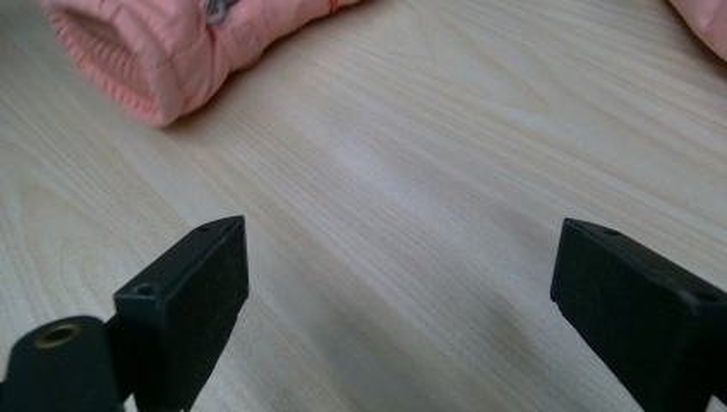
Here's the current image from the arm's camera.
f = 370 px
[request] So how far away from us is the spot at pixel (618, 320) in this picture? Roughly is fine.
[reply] 7 centimeters
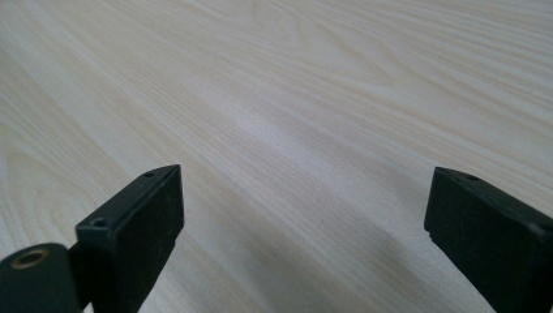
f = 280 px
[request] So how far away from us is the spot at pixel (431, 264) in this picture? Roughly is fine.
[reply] 11 centimeters
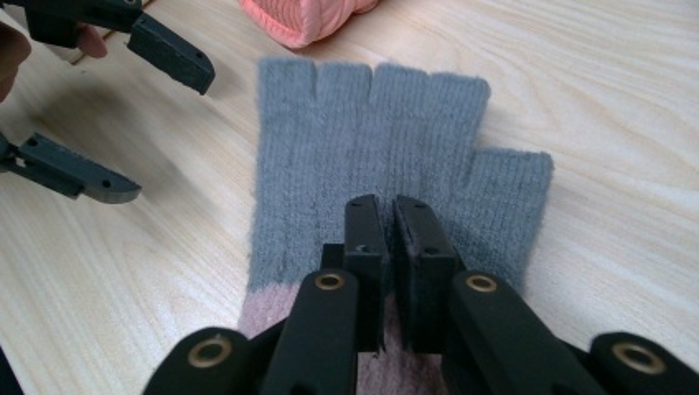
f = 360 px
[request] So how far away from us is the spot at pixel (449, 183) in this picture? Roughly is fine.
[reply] 12 centimeters
